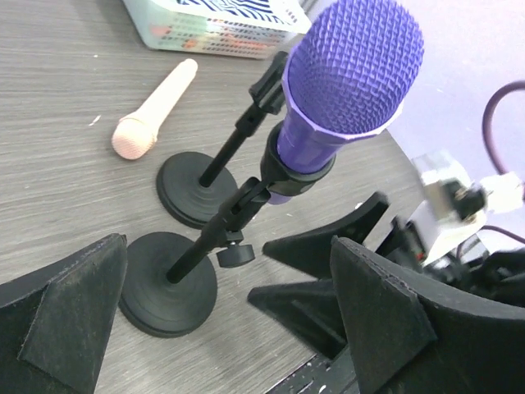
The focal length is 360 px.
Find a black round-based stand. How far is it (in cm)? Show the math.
Location: (167, 308)
Opposite edges: (162, 336), (177, 235)
Size in the image = √((177 - 162)² + (336 - 235)²) = 102 px
Physical size ≈ 10.9 cm
Distance from the camera = focal length × physical size / size in the image = 360 × 10.9 / 102 = 38.5 cm
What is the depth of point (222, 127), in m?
0.557
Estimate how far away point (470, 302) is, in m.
0.075
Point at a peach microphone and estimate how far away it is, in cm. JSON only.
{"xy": [133, 139], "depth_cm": 41.2}
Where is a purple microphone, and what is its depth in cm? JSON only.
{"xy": [355, 59], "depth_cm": 12.4}
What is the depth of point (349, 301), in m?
0.124
